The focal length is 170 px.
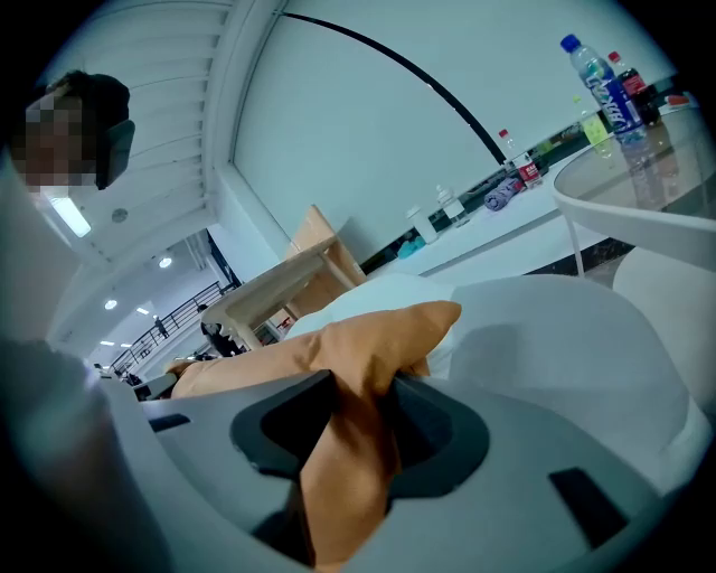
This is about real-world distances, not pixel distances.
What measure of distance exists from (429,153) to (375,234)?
58.8 cm

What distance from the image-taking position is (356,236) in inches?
47.57

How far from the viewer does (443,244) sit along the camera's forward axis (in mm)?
681

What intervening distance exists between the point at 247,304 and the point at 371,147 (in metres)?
1.034

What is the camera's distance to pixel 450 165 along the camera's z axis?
2.084ft

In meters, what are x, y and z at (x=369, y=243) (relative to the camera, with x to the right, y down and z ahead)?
(0.060, -0.321, 1.173)

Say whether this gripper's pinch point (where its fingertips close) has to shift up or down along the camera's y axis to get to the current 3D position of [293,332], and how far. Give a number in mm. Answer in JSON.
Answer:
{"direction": "down", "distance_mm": 65}

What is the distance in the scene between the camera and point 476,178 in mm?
607

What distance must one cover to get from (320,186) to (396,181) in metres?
0.600

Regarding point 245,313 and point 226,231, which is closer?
point 245,313

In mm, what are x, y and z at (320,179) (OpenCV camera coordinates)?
(-299, -795, 1079)

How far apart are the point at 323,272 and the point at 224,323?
721 mm

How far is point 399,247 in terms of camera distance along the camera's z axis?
1.110 metres

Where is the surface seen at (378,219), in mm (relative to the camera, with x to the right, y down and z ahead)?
(112, -441, 1031)

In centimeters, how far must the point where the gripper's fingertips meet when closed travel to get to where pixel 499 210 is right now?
71.8

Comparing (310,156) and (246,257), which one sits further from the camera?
(246,257)

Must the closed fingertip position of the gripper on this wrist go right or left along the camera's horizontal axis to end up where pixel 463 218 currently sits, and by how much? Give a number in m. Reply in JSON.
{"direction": "right", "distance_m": 0.471}

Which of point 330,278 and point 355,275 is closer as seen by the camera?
point 355,275

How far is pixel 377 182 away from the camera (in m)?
0.889

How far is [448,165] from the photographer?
0.641 meters

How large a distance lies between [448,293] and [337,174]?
1.130 meters

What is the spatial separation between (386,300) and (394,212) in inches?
32.81

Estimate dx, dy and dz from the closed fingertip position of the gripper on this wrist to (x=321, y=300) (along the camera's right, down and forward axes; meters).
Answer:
(-0.335, 0.054, 1.304)

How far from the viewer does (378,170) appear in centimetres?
84.1

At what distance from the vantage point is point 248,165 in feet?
4.574

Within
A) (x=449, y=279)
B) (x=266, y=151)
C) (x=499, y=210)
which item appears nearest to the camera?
(x=499, y=210)

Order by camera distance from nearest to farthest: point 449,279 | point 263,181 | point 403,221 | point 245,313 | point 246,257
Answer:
1. point 245,313
2. point 449,279
3. point 403,221
4. point 263,181
5. point 246,257
